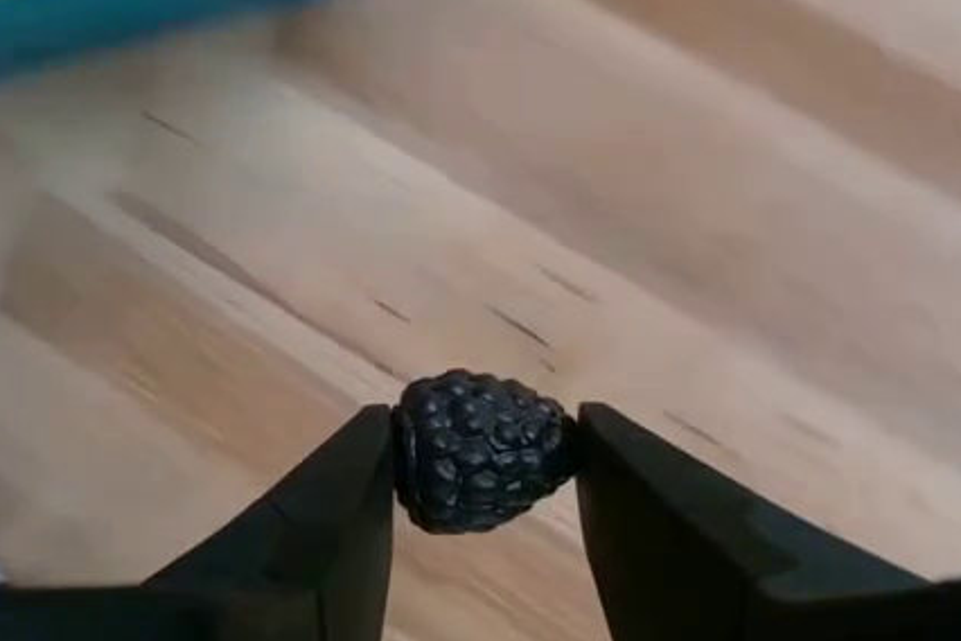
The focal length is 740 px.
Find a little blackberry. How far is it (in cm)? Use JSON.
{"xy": [479, 452], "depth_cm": 9.7}
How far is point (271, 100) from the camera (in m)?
0.163
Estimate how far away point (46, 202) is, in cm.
18.2
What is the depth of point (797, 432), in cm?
15.2
